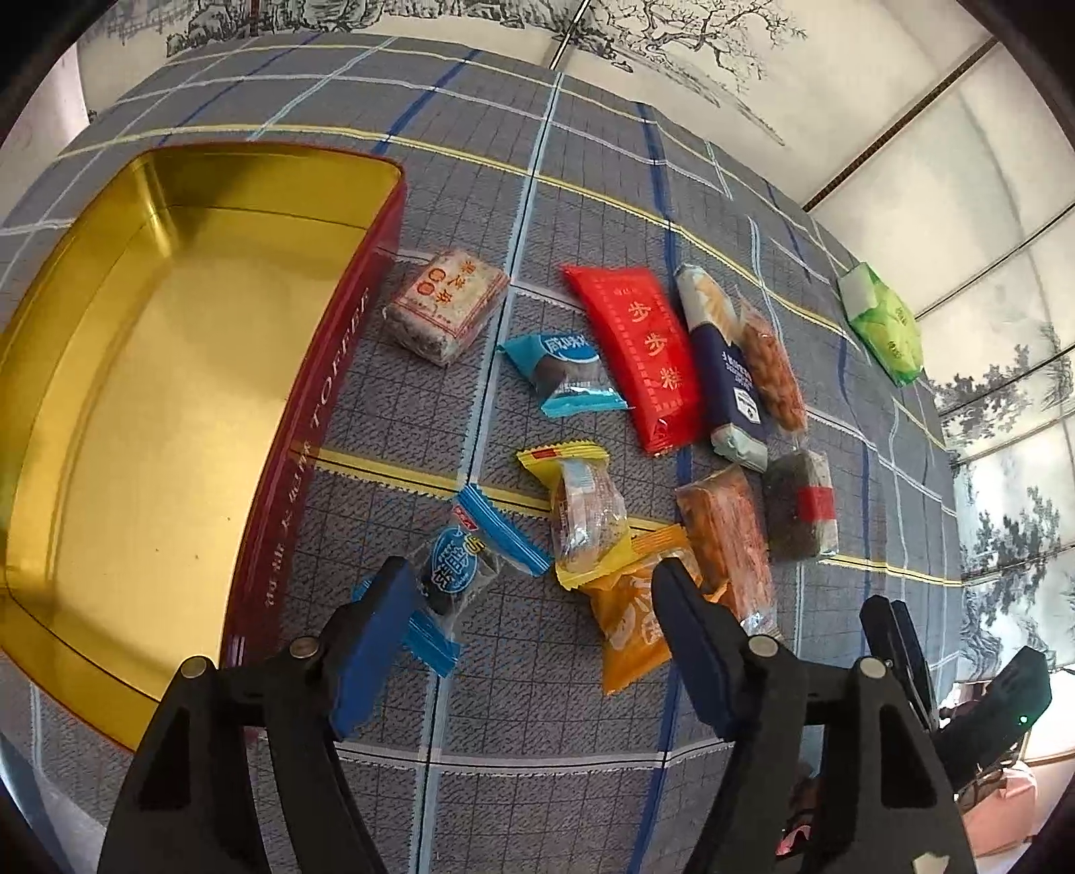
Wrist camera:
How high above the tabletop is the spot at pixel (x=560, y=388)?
2.5 centimeters
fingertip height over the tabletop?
4.0 centimeters
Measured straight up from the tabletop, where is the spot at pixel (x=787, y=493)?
2.2 centimeters
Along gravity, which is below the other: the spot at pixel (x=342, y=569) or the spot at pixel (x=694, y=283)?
The spot at pixel (x=342, y=569)
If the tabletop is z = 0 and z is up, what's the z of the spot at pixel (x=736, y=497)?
1.7 centimeters
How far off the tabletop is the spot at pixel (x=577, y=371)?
2.6 centimeters
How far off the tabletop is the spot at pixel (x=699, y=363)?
1.6 centimeters
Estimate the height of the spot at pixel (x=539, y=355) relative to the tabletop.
2.1 centimeters
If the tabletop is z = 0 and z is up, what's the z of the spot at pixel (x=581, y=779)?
0.0 centimeters
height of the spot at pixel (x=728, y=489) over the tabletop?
1.7 centimeters
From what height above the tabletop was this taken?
16.8 centimeters
